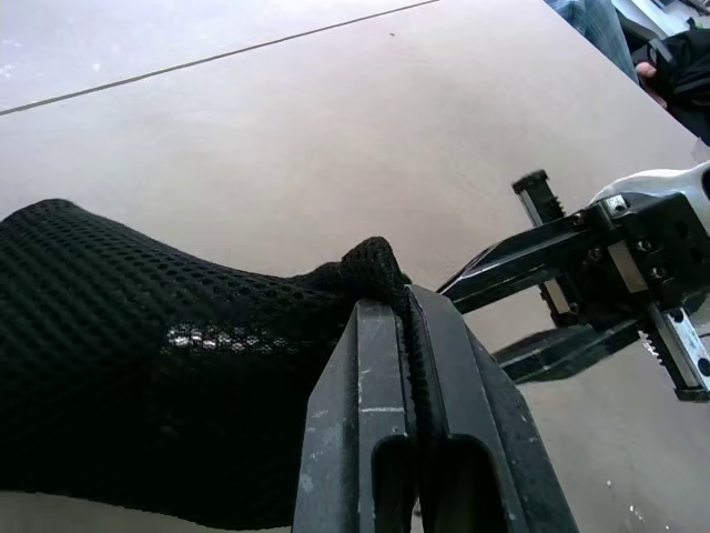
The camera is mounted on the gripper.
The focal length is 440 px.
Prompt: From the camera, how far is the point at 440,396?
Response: About 64 millimetres.

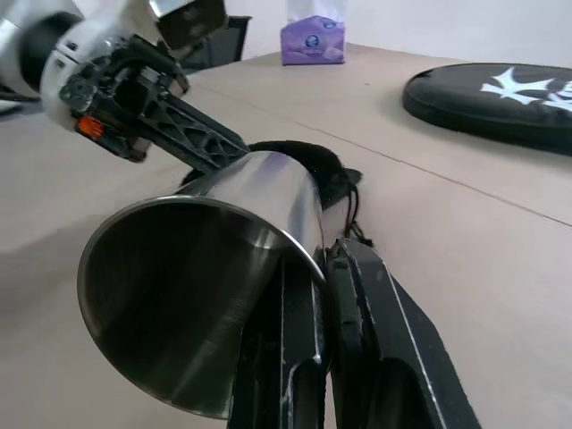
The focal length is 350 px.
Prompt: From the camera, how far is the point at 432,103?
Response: About 399 millimetres.

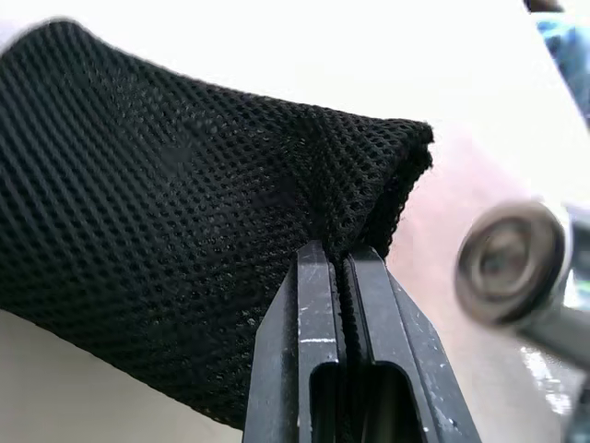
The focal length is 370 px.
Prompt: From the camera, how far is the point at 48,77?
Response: About 111 millimetres.

